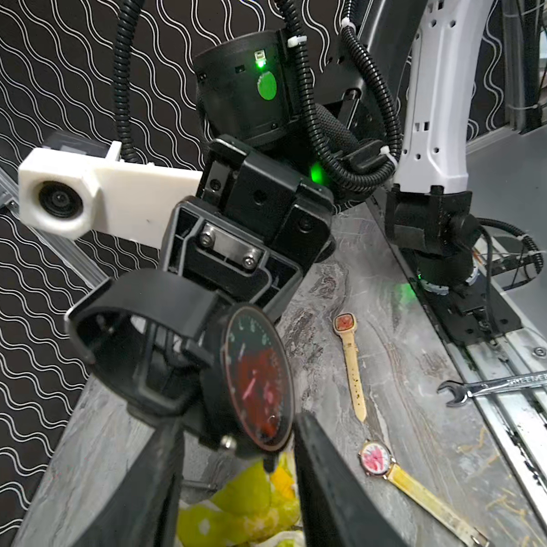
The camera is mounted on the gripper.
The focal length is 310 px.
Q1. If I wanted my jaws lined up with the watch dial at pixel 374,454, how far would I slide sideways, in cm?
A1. 14.1 centimetres right.

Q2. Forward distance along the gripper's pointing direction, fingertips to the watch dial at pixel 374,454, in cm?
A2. 14.0 centimetres.

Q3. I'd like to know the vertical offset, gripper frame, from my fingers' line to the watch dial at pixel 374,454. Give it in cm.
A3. 23.4 centimetres down.

